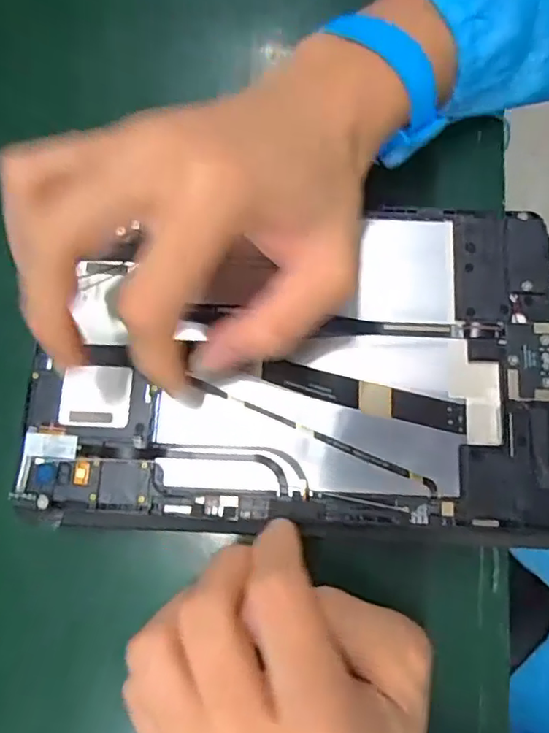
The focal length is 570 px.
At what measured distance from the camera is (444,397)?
0.264 meters

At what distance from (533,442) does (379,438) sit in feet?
0.225

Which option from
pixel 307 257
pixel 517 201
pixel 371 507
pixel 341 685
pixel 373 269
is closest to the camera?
pixel 341 685

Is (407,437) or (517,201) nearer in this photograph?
(407,437)

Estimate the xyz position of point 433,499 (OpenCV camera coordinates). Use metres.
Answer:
(0.070, 0.059, 0.254)

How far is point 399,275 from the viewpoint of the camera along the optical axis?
0.356 m

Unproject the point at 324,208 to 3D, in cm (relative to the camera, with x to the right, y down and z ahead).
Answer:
(1.9, -6.0, 21.5)

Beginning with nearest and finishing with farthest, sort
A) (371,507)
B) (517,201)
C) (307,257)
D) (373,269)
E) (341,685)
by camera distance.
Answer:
1. (341,685)
2. (307,257)
3. (371,507)
4. (373,269)
5. (517,201)

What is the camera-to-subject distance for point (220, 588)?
0.648ft

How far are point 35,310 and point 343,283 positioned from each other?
0.373ft

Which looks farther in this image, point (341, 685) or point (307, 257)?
point (307, 257)

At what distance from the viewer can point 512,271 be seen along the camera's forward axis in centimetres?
26.8

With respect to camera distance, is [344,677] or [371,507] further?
[371,507]

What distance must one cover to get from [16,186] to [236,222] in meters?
0.074

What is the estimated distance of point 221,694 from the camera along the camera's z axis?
0.591 ft

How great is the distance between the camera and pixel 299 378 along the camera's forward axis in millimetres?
263

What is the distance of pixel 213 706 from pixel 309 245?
0.519 ft

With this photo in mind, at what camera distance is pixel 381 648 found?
0.650ft

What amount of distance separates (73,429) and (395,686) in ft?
0.552

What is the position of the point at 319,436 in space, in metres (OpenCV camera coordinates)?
(0.020, 0.032, 0.261)

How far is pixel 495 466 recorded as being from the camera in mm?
256

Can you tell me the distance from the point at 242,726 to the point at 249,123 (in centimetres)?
20.8

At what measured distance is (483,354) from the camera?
264mm
